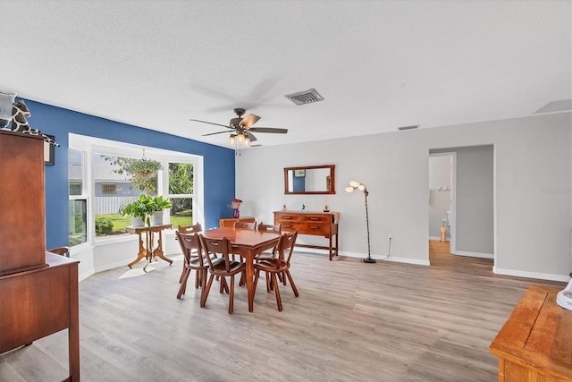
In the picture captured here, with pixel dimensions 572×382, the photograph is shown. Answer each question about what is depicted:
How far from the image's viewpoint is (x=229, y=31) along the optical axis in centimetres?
174

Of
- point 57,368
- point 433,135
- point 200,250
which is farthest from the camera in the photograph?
point 433,135

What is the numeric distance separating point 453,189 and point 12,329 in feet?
20.9

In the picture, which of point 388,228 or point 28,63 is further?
point 388,228

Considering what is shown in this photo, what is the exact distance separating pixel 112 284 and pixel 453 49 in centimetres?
472

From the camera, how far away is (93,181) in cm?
427

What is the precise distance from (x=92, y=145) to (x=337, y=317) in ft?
15.1

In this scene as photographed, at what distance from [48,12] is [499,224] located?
5609mm

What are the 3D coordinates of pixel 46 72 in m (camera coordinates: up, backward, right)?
(1.09, -2.35, -2.23)

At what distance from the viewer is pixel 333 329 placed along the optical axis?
7.74 ft

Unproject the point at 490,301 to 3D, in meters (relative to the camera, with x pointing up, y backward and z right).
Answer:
(-1.29, -2.94, 2.38)

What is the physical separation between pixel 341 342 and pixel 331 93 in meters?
2.48

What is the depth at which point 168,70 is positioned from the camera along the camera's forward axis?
90.2 inches

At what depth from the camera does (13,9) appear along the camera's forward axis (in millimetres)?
1526

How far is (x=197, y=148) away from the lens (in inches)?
211

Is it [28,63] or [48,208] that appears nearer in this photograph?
[28,63]

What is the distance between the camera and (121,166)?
15.6 ft

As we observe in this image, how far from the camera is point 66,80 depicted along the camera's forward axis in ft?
8.18

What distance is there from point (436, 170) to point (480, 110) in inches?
140

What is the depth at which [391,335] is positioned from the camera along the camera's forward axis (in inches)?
89.2

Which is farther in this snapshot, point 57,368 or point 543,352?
point 57,368

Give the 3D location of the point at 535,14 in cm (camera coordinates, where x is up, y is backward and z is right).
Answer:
(110, -158, 156)

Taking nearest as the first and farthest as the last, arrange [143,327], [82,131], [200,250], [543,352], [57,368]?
[543,352] → [57,368] → [143,327] → [200,250] → [82,131]
